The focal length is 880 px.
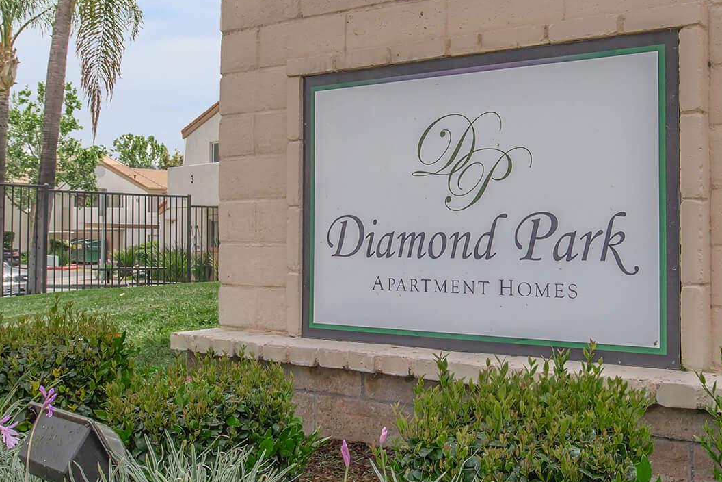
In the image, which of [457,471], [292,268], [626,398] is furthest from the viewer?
[292,268]

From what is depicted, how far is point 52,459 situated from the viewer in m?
3.64

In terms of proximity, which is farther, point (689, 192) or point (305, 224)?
point (305, 224)

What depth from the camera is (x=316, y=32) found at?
5677mm

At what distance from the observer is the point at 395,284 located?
17.0 ft

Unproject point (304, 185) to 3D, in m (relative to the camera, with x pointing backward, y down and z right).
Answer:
(-5.63, -0.36, -0.35)

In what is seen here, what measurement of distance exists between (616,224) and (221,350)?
276 cm

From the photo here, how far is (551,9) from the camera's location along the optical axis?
463 cm

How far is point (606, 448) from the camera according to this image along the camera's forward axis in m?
3.01

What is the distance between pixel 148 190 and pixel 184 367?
1898 inches

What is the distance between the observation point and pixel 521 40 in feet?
15.2

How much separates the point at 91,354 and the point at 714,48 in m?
3.80

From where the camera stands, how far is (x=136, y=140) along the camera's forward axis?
69472mm

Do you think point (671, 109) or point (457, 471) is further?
point (671, 109)

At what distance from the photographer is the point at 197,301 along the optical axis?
13.1 m

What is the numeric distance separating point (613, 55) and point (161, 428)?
112 inches

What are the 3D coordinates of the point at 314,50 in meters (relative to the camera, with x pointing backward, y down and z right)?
(-5.69, -1.25, -0.30)

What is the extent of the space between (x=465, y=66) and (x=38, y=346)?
2.92 meters

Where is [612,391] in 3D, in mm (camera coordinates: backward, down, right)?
(-3469, 588, 997)

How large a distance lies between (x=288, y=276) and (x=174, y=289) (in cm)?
1107

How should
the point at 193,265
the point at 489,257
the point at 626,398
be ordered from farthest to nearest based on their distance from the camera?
the point at 193,265, the point at 489,257, the point at 626,398

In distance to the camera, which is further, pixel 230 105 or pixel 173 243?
pixel 173 243

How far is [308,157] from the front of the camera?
561 cm
